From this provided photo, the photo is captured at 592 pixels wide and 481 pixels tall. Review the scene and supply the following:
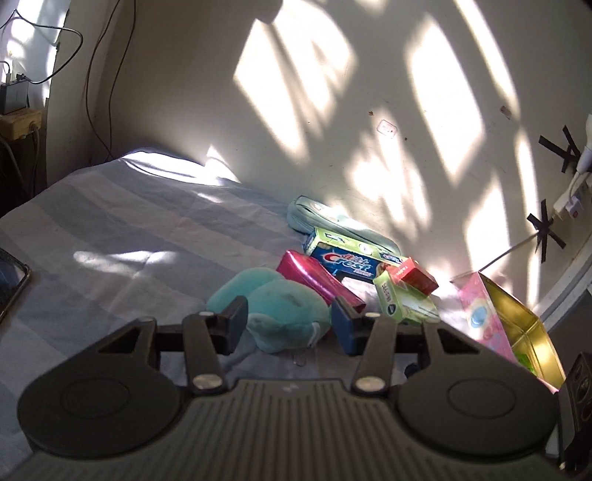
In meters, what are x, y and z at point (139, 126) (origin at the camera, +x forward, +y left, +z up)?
(0.466, 0.300, 0.225)

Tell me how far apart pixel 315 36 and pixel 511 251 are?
638mm

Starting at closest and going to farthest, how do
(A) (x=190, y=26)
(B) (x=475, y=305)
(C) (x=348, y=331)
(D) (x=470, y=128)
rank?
(C) (x=348, y=331) → (A) (x=190, y=26) → (D) (x=470, y=128) → (B) (x=475, y=305)

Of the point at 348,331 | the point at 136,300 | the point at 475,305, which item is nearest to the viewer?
the point at 348,331

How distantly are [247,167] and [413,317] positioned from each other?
1.239 ft

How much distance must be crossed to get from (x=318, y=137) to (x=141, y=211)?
0.309m

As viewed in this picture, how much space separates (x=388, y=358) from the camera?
2.74 inches

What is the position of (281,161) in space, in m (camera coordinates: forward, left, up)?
(0.485, 0.011, 0.138)

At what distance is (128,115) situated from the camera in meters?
0.453

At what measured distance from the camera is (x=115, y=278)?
0.231m

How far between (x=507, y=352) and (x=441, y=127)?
396 millimetres

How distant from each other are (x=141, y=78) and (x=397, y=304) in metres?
0.576

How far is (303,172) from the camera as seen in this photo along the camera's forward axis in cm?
49.1

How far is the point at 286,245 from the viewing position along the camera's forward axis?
408 mm

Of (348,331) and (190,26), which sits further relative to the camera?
(190,26)

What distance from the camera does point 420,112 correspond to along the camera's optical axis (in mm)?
402

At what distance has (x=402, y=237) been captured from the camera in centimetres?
53.6

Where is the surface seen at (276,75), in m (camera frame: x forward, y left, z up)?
(0.402, 0.020, 0.270)

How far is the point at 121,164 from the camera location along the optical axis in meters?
0.381

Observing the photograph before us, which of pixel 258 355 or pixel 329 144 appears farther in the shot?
pixel 329 144

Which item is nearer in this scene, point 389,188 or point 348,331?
point 348,331

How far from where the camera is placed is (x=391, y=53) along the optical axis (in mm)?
355

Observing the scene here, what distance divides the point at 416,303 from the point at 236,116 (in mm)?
418
